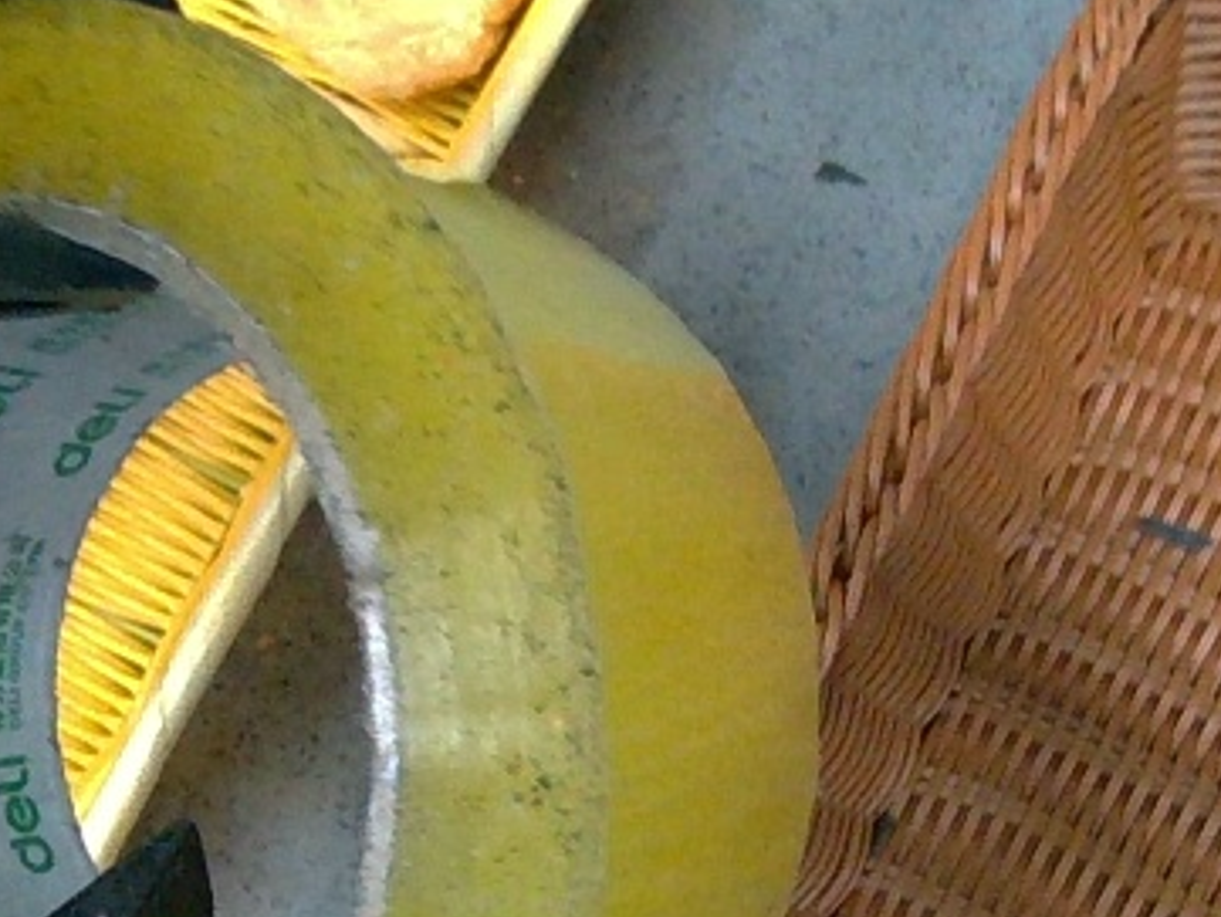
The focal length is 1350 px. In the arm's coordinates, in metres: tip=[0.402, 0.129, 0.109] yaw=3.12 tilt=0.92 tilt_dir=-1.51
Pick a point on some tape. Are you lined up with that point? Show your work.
Tape: at (549, 553)
Where the gripper would land, going straight down: (737, 856)
Gap right in the picture ≈ -0.010 m
Gap up in the picture ≈ 0.014 m
Picture right, in the arm's axes = (cos(yaw), sin(yaw)) = (cos(3.12), sin(3.12)) = (-1.000, 0.022)
Picture up, in the arm's axes = (-sin(yaw), cos(yaw)) = (-0.022, -1.000)
Move = gap right × picture right + gap up × picture up = -0.010 × (-1.000, 0.022) + 0.014 × (-0.022, -1.000) = (0.010, -0.014) m
New position = tip + move = (0.402, 0.129) + (0.010, -0.014) = (0.412, 0.115) m
Distance to move = √(0.010² + (-0.014)²) = 0.017 m
Lined up (within 0.02 m)? 0.017 < 0.02, so yes
